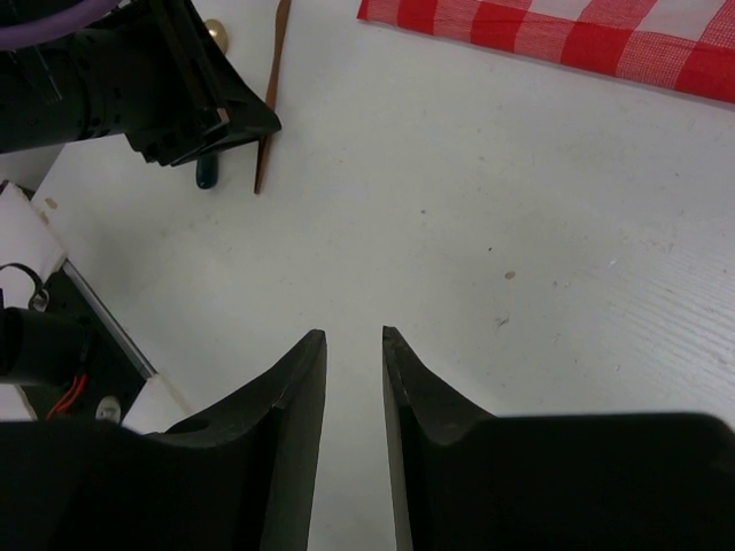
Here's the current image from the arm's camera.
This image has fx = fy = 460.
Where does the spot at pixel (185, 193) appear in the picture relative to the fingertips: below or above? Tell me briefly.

In the picture, the spot at pixel (185, 193) is above the fingertips.

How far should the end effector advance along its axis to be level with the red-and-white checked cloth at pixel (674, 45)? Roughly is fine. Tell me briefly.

The red-and-white checked cloth: 16 centimeters.

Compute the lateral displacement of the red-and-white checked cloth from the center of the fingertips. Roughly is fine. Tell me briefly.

Maybe 16 centimeters right.

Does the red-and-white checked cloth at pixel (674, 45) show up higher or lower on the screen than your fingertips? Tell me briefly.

The red-and-white checked cloth at pixel (674, 45) is higher in the 2D image.

